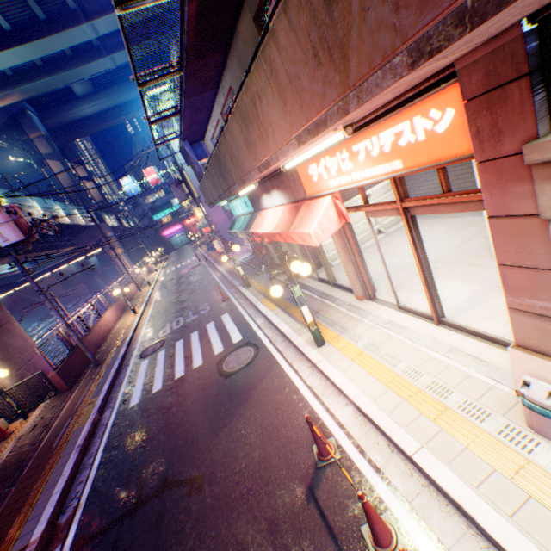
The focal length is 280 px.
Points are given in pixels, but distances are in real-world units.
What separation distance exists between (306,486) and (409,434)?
171cm

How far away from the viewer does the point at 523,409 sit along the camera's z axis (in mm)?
3332

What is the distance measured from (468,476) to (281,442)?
9.54 ft

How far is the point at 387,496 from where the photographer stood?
3.59 m

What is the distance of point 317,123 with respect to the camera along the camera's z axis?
3215 mm

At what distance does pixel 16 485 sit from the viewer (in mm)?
7098

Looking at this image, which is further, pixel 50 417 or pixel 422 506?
pixel 50 417

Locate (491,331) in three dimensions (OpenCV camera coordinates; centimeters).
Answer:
(387, 100, 495)

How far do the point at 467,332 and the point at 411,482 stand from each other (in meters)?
2.84

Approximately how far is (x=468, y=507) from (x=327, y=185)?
5.13m

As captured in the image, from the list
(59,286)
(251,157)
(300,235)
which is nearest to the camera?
(251,157)

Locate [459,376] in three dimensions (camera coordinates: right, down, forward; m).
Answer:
(2.95, 1.62, 4.42)

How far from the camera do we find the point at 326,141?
3967mm

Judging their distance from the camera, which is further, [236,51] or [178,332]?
[178,332]

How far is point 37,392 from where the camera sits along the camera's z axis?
12.0 m

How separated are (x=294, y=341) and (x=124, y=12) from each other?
7.31 m

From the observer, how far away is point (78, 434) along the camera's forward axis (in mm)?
8070

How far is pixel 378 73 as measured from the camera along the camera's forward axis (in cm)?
221

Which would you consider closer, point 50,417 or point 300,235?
point 300,235

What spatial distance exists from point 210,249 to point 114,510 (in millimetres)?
30624

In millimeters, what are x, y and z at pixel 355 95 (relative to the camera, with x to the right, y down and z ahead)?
(732, -1649, 2531)

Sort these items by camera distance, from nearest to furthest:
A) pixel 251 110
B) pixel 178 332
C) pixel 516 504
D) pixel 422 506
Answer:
pixel 516 504
pixel 422 506
pixel 251 110
pixel 178 332

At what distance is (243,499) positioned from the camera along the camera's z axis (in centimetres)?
439
